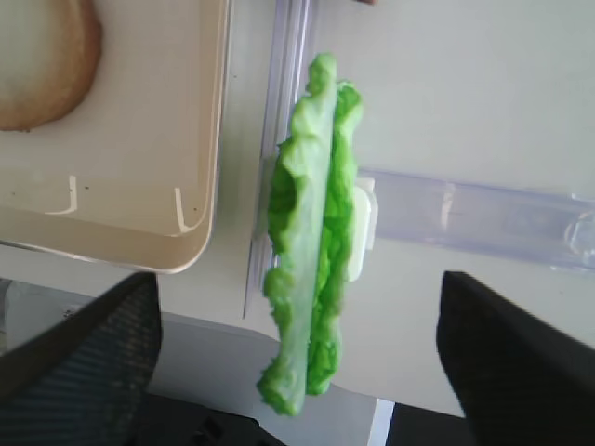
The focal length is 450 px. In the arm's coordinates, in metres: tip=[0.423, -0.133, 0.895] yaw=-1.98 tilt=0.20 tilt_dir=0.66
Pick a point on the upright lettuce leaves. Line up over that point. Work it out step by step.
Upright lettuce leaves: at (310, 241)
Spot straight below the gripper: (298, 301)
Gap right in the image ~ 0.004 m
Gap up in the image ~ 0.019 m
Image right, in the arm's axes = (cos(yaw), sin(yaw)) = (cos(-1.98), sin(-1.98)) = (-0.398, -0.917)
Image up, in the arm's axes = (-sin(yaw), cos(yaw)) = (0.917, -0.398)
Move = gap right * image right + gap up * image up = 0.004 * (-0.398, -0.917) + 0.019 * (0.917, -0.398) = (0.016, -0.011) m
New position = tip + move = (0.423, -0.133) + (0.016, -0.011) = (0.439, -0.144) m
Length of the move = sqrt(0.016**2 + (-0.011)**2) = 0.019 m
Lined up before the move (within 0.02 m)? 0.019 < 0.02, so yes
